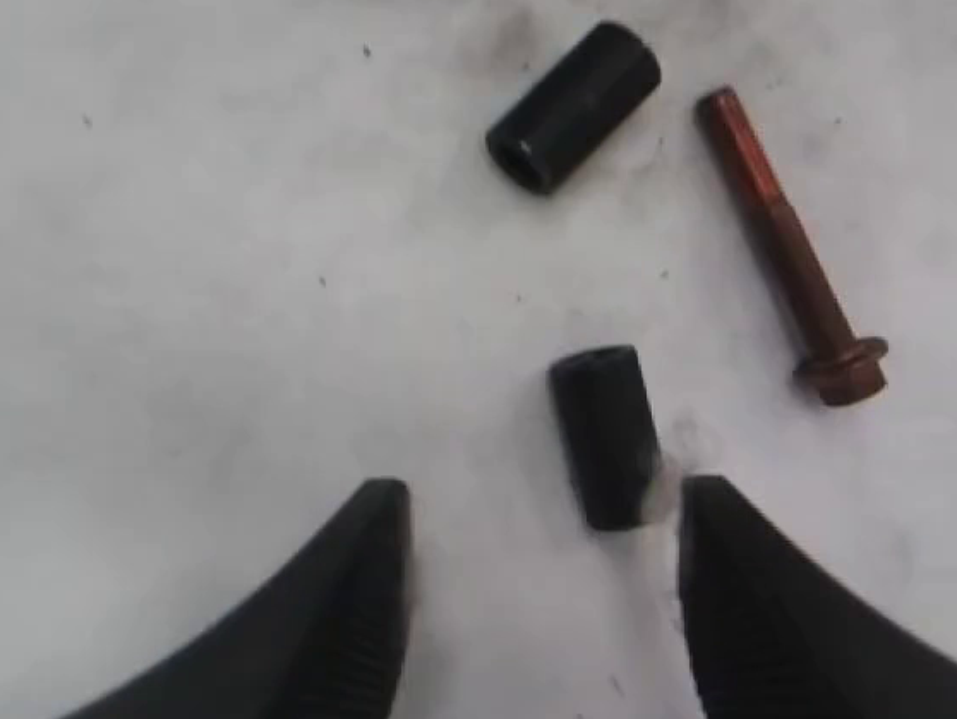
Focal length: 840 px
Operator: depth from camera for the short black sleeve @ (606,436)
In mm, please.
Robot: ~167 millimetres
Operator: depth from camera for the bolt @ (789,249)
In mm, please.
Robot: ~184 millimetres
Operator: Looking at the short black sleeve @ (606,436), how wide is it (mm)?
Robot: ~19 millimetres
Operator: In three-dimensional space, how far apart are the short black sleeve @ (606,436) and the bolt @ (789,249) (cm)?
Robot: ~5.8 centimetres
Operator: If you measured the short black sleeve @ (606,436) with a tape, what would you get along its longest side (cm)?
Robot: ~3.6 centimetres
